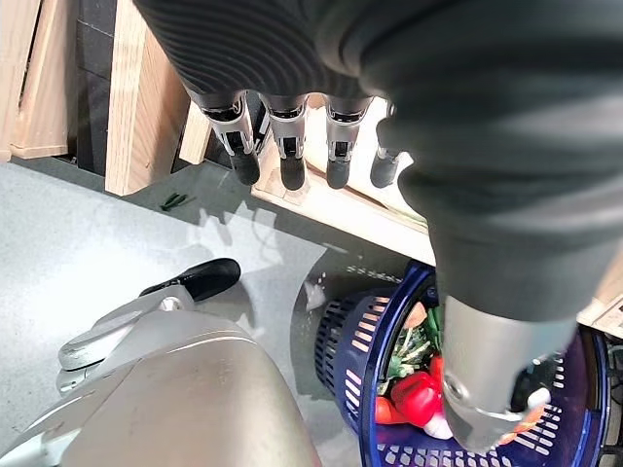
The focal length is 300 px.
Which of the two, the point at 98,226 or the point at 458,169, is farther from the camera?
the point at 98,226

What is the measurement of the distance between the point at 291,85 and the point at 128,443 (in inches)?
5.00

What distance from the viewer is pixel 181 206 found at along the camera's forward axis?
2.035 ft

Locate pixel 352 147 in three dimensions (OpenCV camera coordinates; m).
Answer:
(0.018, -0.054, 0.158)

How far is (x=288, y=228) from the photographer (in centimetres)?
69.3

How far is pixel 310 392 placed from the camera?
69.5cm

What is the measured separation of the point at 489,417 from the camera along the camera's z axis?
2.89 inches

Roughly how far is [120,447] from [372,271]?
69.3cm

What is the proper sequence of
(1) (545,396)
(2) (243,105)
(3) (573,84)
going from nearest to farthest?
(3) (573,84) < (1) (545,396) < (2) (243,105)

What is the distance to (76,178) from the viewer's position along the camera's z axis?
565 millimetres

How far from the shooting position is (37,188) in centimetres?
54.6

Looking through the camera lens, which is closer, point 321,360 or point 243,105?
point 243,105

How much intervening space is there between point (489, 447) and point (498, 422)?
0.038 feet

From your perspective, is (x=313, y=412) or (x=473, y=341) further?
(x=313, y=412)

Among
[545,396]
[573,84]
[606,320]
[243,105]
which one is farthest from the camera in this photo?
[606,320]

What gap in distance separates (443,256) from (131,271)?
654 mm

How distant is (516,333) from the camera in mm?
61

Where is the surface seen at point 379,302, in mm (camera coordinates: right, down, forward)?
(94, 78, 464)

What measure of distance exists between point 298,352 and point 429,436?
11.86 inches

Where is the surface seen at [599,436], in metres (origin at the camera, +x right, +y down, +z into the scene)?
(0.451, 0.297, 0.481)

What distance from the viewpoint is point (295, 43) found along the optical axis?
0.215ft

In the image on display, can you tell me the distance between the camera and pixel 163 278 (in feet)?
1.994

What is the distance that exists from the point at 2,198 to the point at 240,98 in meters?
0.667
